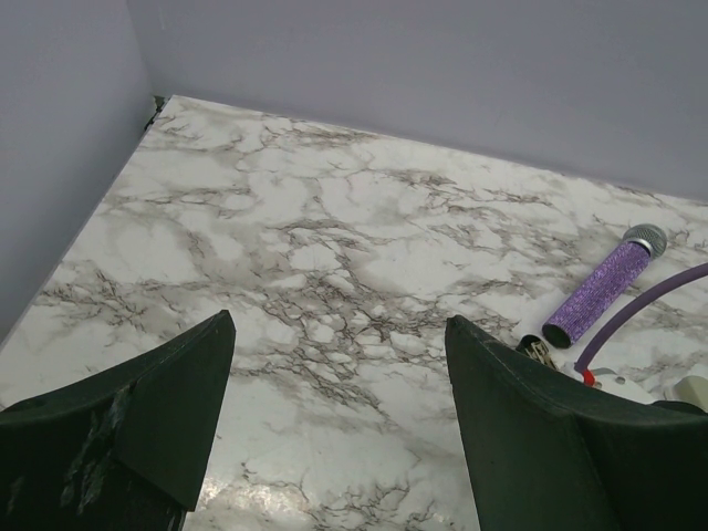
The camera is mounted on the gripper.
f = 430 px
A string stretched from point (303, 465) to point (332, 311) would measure 159 millimeters.
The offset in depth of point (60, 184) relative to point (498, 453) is 398 millimeters.
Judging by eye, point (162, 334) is 431 millimeters from the camera.
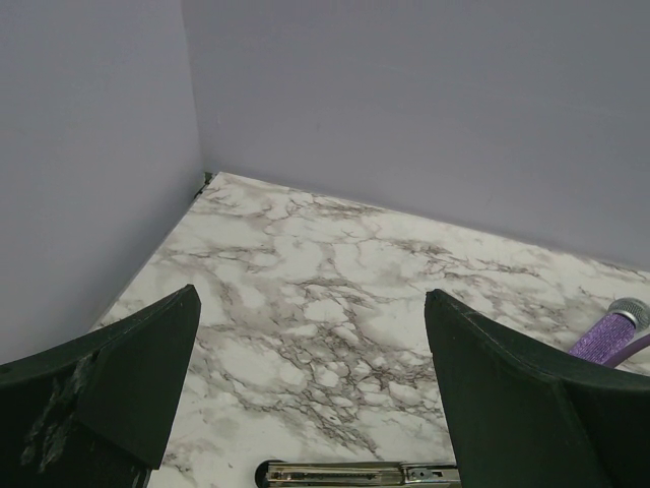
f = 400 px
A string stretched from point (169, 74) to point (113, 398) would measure 600 millimeters.
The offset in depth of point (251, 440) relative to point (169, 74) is -170 millimeters.
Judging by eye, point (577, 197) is 625 millimeters from the camera.
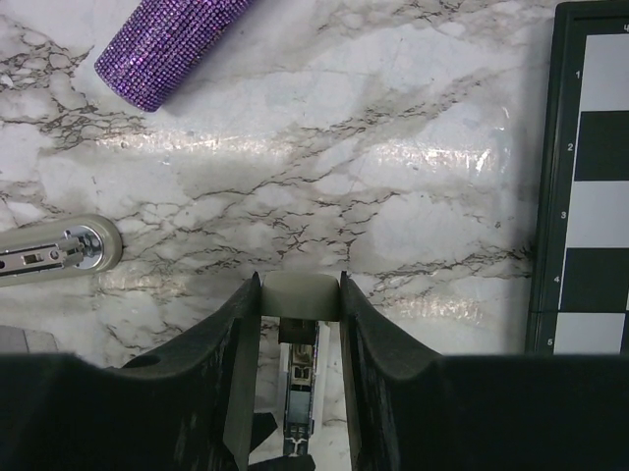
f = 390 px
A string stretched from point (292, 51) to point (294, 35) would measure 8 millimeters.
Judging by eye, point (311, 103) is 221 millimeters from the camera.
